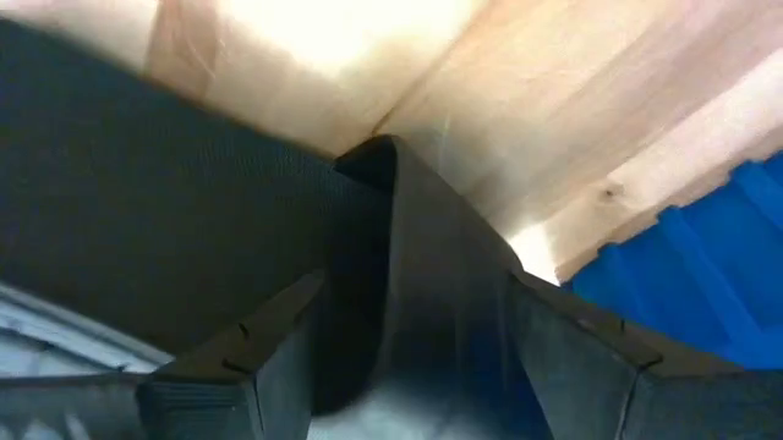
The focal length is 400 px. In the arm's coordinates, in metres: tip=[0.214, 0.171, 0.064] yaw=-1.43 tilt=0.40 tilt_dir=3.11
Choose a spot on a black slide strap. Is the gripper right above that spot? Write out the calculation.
Black slide strap: at (416, 281)
Going straight down, the gripper lands at: (428, 286)
Offset right in the image ≈ -0.004 m
Offset up in the image ≈ 0.011 m
Image right, in the arm's axes = (cos(yaw), sin(yaw)) = (cos(-1.43), sin(-1.43)) = (0.140, -0.990)
Image up, in the arm's axes = (-sin(yaw), cos(yaw)) = (0.990, 0.140)
Move = offset right × image right + offset up × image up = -0.004 × (0.140, -0.990) + 0.011 × (0.990, 0.140) = (0.010, 0.005) m
New position = tip + move = (0.214, 0.171) + (0.010, 0.005) = (0.224, 0.176) m
Length of the move = √(0.010² + 0.005²) = 0.011 m
Lined up (within 0.02 m)? 0.011 < 0.02, so yes
